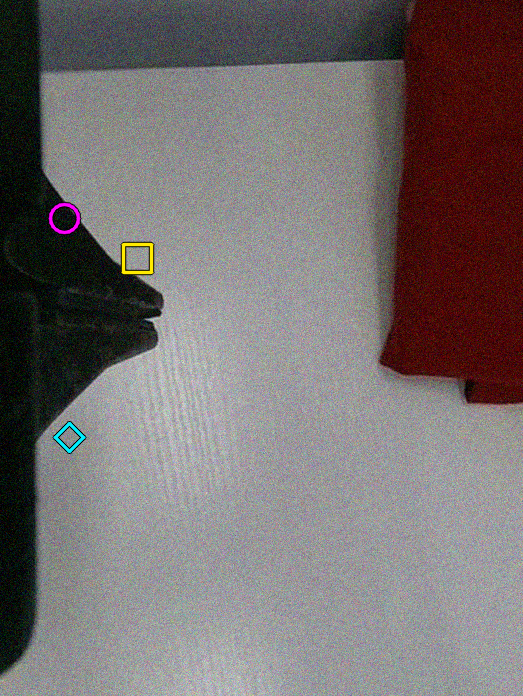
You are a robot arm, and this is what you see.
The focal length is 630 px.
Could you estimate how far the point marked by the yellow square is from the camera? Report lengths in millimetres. 338
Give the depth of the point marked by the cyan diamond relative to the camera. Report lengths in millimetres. 312
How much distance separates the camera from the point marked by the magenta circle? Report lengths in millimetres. 87
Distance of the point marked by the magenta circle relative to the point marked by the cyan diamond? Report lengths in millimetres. 245
